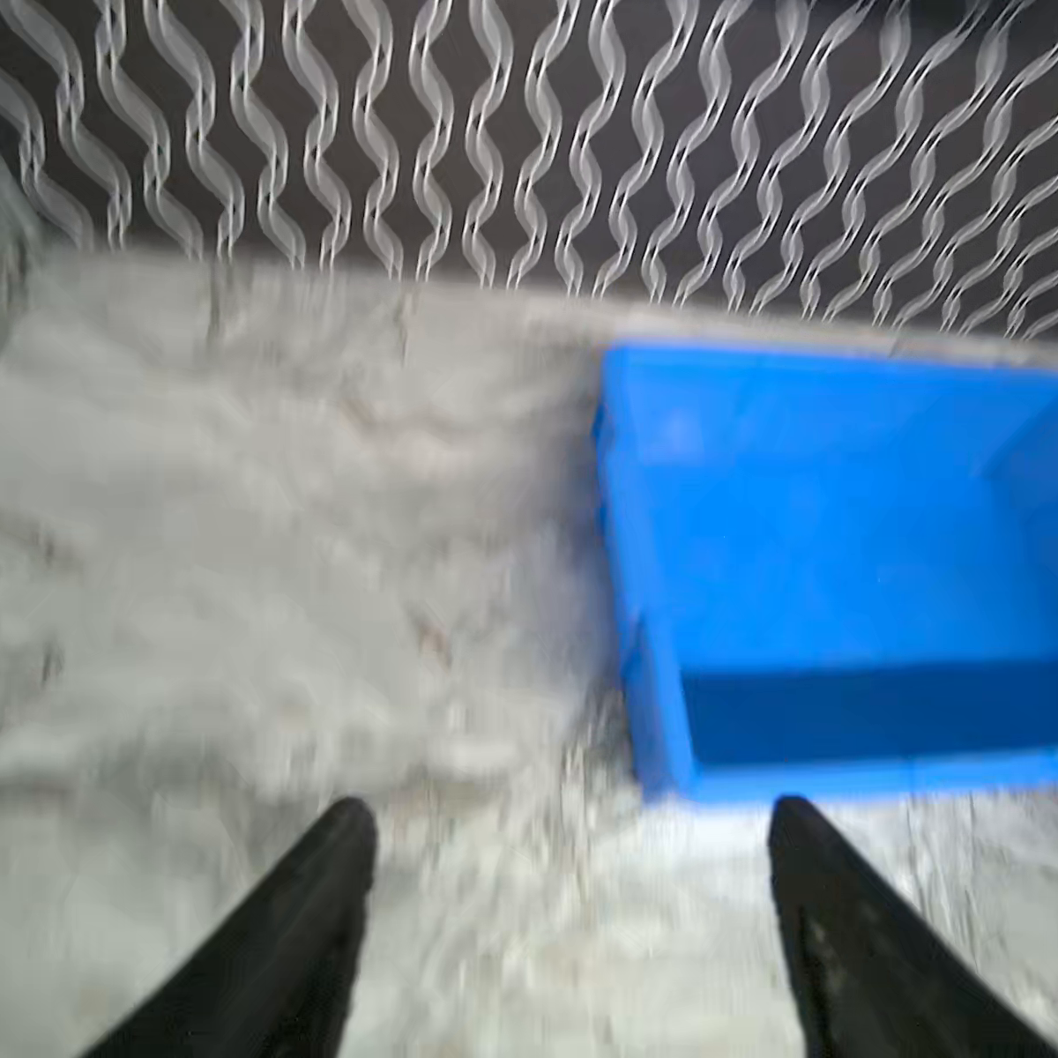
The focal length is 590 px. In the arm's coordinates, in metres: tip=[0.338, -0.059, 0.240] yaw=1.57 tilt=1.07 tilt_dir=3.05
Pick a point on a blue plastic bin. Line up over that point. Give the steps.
Blue plastic bin: pixel (925, 597)
Spot straight below the gripper: (487, 901)
Error right in the picture ≈ 0.293 m
Error up in the picture ≈ 0.166 m
Picture right, in the arm's axes = (cos(yaw), sin(yaw)) = (cos(1.57), sin(1.57)) = (0.001, 1.000)
Picture up, in the arm's axes = (-sin(yaw), cos(yaw)) = (-1.000, 0.001)
Move = error right × picture right + error up × picture up = 0.293 × (0.001, 1.000) + 0.166 × (-1.000, 0.001) = (-0.166, 0.293) m
Goal = tip + move = (0.338, -0.059) + (-0.166, 0.293) = (0.172, 0.234) m
Length of the move = √((-0.166)² + 0.293²) = 0.337 m
Lined up before the move (within 0.02 m)? 0.337 ≥ 0.02, so no
